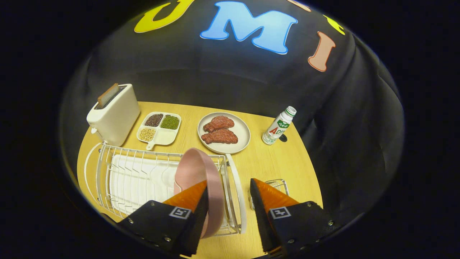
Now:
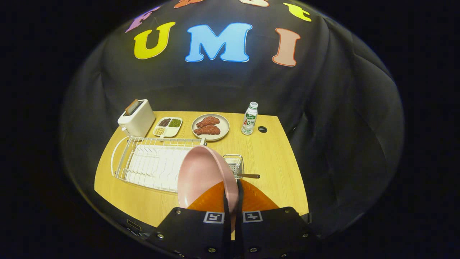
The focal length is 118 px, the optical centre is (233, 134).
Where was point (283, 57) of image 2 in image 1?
[317, 60]
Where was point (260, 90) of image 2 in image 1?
[286, 90]
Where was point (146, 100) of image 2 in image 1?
[129, 86]
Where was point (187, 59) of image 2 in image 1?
[203, 34]
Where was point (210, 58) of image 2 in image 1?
[237, 38]
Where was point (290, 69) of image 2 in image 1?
[319, 74]
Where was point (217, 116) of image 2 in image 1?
[230, 116]
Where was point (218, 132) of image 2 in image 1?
[235, 140]
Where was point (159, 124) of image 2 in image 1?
[146, 122]
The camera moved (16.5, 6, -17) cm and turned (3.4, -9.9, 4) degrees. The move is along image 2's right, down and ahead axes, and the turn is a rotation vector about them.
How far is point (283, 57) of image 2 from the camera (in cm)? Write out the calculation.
Same point in image 1: (317, 60)
Lens distortion: too large to triangulate
Depth by eye: about 46.5 cm
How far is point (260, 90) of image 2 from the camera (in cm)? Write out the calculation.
Same point in image 1: (286, 90)
Lens distortion: too large to triangulate
Depth by eye: about 65.0 cm
